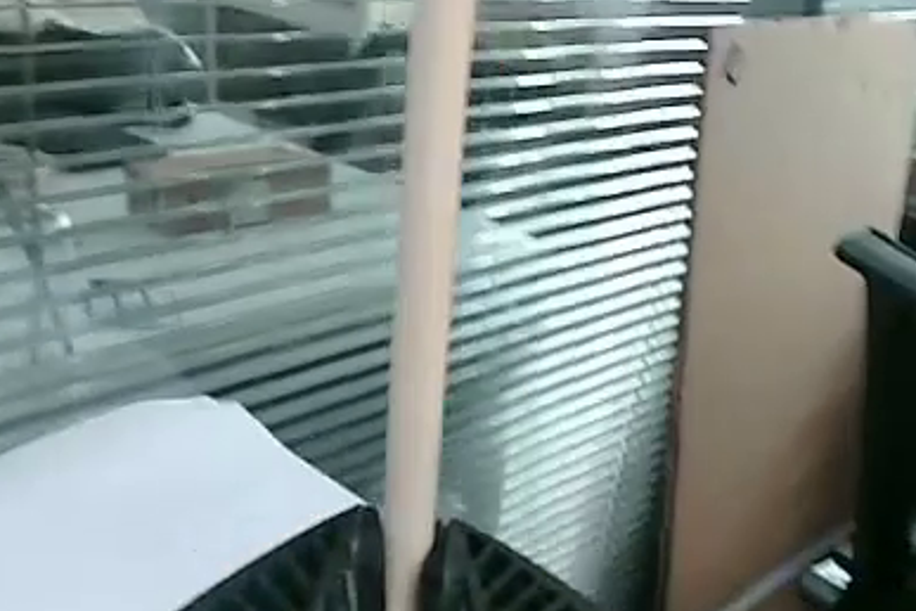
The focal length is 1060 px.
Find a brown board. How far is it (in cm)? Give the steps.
Position in the image: (810, 103)
Edges: (761, 574), (820, 20)
Size in the image = √((820 - 761)² + (574 - 20)²) = 557 px
Physical size ≈ 65.9 cm
Depth = focal length × physical size / size in the image = 1060 × 65.9 / 557 = 125.4 cm
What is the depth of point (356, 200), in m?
0.858
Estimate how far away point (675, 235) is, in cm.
115.5
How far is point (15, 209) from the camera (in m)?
0.662
